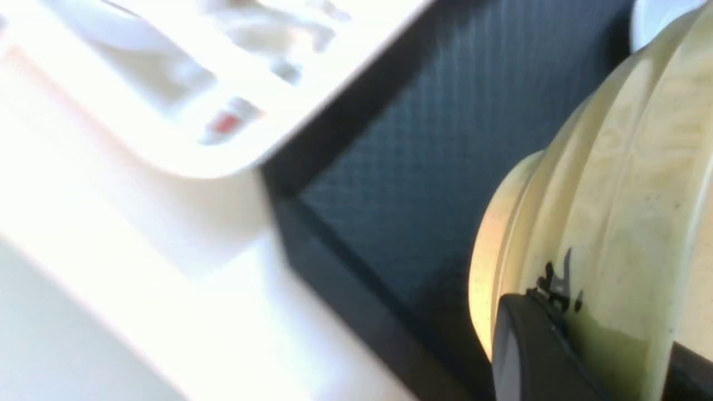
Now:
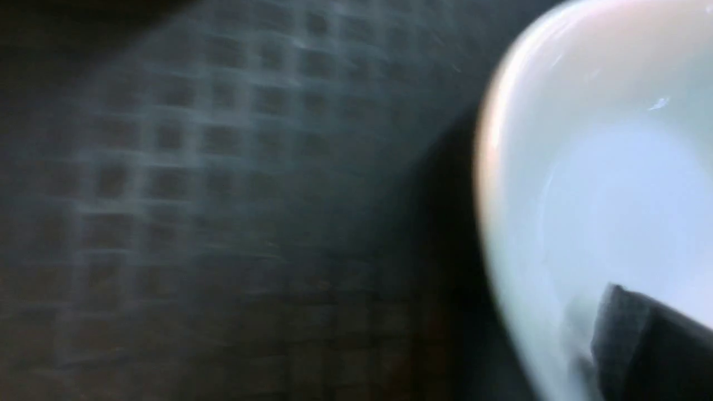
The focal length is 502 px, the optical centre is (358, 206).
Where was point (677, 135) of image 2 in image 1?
out of view
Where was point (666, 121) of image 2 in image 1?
out of view
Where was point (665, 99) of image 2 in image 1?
out of view
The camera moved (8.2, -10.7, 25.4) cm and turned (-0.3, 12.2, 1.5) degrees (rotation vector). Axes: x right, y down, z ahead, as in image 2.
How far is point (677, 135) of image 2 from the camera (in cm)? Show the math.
In image 1: out of view, so can't triangulate
Depth by eye ≈ 14.1 cm
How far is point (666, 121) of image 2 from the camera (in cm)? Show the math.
In image 1: out of view, so can't triangulate
Depth by eye ≈ 14.0 cm
